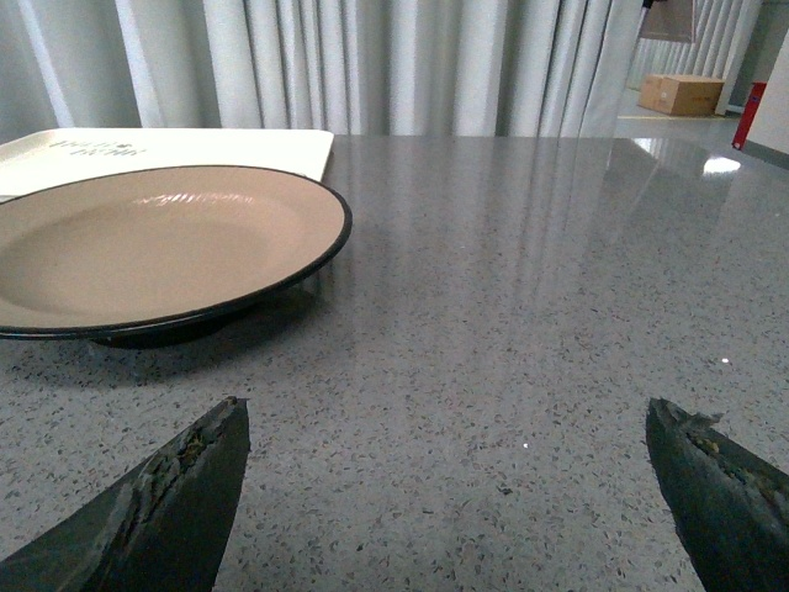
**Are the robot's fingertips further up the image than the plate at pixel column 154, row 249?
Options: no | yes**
no

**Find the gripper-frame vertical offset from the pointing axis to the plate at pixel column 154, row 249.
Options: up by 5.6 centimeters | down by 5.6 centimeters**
down by 5.6 centimeters

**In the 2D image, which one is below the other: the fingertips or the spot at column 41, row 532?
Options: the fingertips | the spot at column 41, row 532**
the spot at column 41, row 532

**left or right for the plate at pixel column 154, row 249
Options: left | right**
left

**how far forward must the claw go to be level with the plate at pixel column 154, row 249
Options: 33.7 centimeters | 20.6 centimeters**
20.6 centimeters

